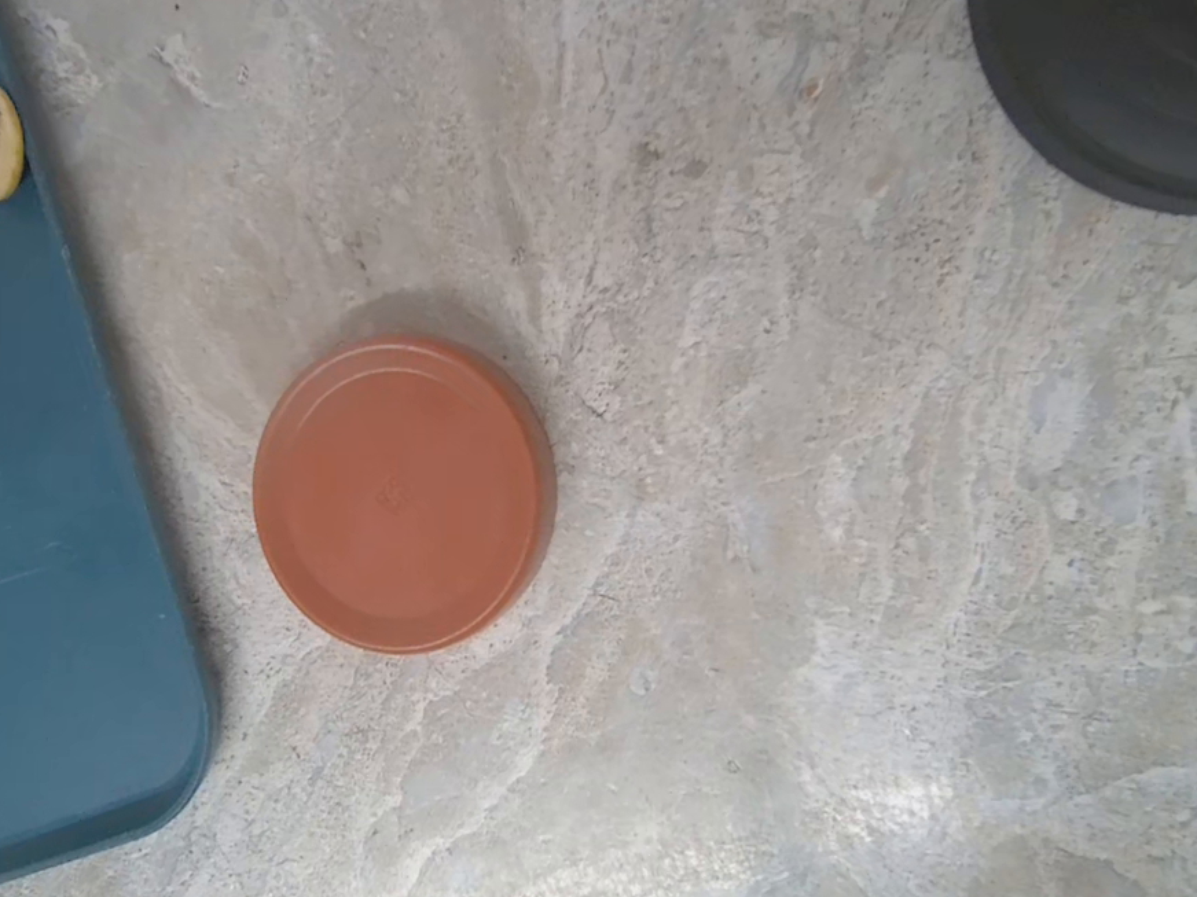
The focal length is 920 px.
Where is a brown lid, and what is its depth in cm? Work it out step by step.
Position in the image: (401, 481)
Opposite edges: (253, 495), (551, 495)
Size in pixels = 551 − 253 = 298 px
True size ≈ 8.4 cm
Depth = focal length × true size ÷ size in pixels = 920 × 8.4 ÷ 298 = 25.9 cm
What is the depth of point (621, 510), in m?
0.260
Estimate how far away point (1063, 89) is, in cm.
22.2
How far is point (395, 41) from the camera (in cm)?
26.1
